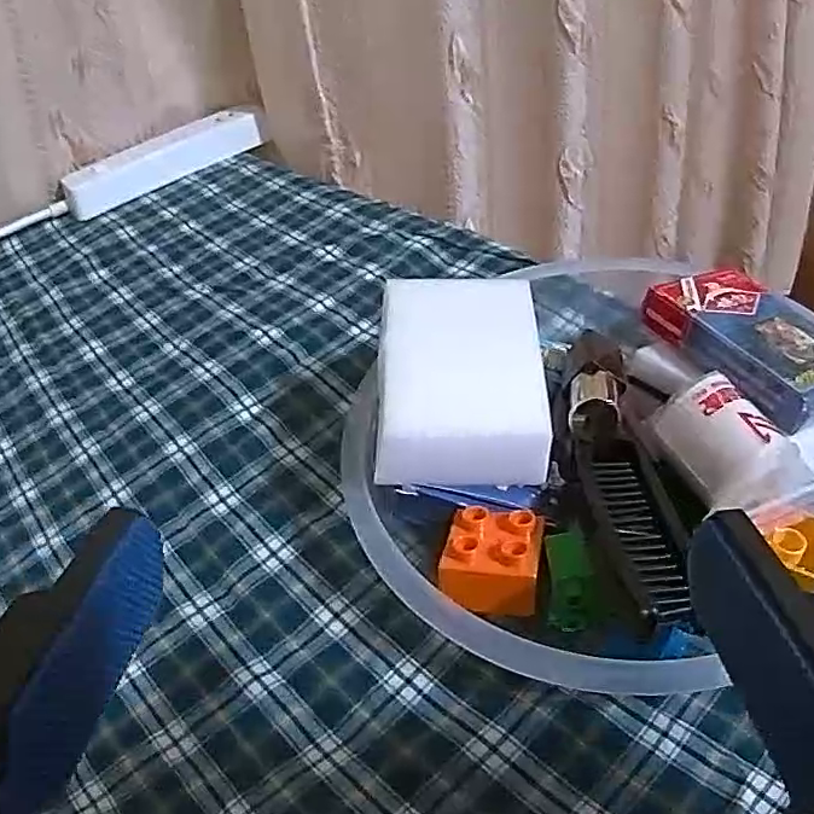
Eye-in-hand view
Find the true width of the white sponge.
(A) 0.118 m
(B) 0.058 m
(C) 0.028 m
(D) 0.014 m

B

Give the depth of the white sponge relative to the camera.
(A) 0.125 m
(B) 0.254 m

B

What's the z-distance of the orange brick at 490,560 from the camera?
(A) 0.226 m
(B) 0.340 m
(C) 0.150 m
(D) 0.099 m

A

